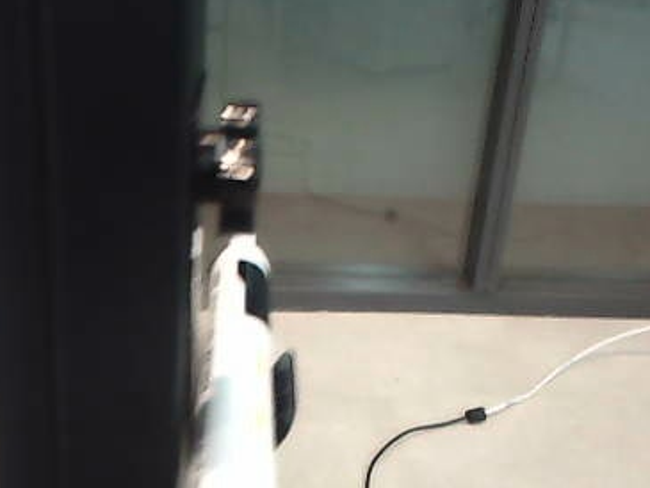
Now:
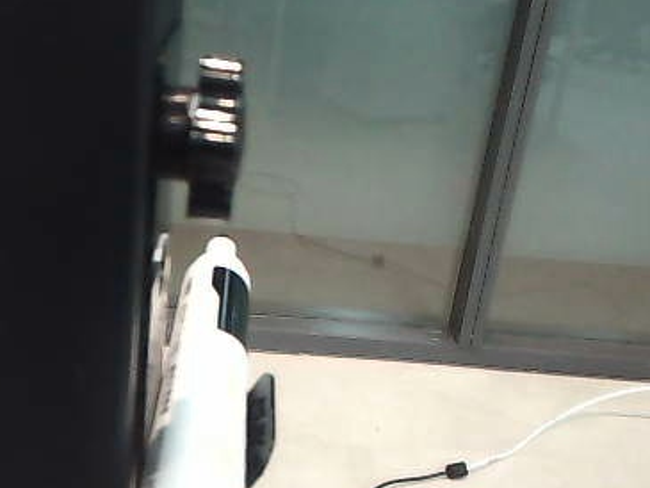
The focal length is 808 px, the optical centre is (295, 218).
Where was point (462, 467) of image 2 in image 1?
[480, 412]
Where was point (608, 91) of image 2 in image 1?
[614, 30]
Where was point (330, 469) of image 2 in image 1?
[351, 418]
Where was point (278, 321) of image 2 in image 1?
[298, 280]
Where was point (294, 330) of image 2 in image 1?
[309, 285]
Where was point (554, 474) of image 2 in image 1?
[571, 413]
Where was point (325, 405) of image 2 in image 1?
[343, 357]
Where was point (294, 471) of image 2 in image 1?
[320, 425]
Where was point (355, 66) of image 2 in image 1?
[357, 18]
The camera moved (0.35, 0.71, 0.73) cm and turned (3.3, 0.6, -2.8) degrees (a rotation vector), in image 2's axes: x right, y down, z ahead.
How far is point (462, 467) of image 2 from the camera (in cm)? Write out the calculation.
In image 1: (480, 412)
Lens distortion: small
Corrected for the turn = (480, 412) rotated by (-3.3, -0.6, 2.8) degrees = (463, 470)
Disparity in y = 470 - 467 = 3 px, too small to triangulate
Estimated depth ≈ 150.2 cm
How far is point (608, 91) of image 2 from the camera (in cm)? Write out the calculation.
In image 1: (614, 30)
Lens distortion: small
Corrected for the turn = (614, 30) rotated by (-3.3, -0.6, 2.8) degrees = (608, 94)
Disparity in y = 94 - 91 = 3 px, too small to triangulate
Estimated depth ≈ 158.5 cm
